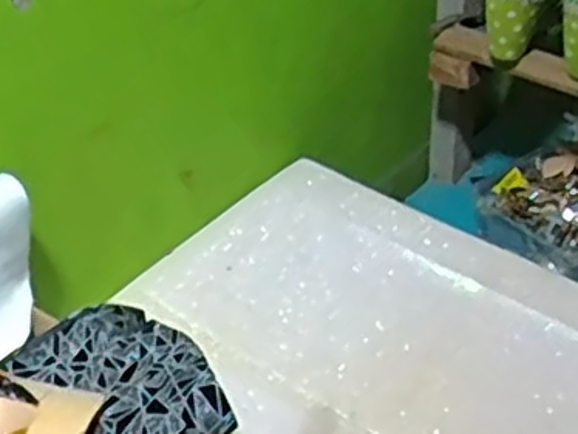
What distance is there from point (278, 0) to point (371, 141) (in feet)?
0.992

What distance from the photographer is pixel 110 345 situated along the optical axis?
605 millimetres

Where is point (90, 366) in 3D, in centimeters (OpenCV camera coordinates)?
(-12.7, 9.7, 59.8)

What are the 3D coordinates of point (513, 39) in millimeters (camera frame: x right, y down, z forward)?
(222, -176, 887)

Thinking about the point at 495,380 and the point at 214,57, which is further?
the point at 214,57

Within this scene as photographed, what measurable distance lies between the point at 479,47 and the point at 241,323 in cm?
37.8

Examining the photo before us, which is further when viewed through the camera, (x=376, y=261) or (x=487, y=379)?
(x=376, y=261)

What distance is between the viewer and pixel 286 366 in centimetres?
76.7

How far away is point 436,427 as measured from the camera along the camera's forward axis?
706 millimetres

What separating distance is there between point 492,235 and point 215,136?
34.8 centimetres

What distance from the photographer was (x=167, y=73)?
78.1cm

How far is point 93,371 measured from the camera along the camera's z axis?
59.5 centimetres

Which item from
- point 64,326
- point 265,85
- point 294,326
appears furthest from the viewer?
point 265,85

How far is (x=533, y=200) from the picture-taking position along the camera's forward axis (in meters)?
1.005

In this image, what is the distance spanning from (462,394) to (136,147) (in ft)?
1.118

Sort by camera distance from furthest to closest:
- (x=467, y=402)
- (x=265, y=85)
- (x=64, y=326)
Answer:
(x=265, y=85) > (x=467, y=402) > (x=64, y=326)

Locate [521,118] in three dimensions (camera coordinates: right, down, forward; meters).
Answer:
(0.340, -0.145, 1.310)

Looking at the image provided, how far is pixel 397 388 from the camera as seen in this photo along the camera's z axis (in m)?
0.734

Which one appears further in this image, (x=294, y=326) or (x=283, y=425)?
(x=294, y=326)

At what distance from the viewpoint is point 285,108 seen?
0.969 meters

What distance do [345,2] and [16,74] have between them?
1.440ft

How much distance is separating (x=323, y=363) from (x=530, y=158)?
0.465m

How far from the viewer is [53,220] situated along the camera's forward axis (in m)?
0.743
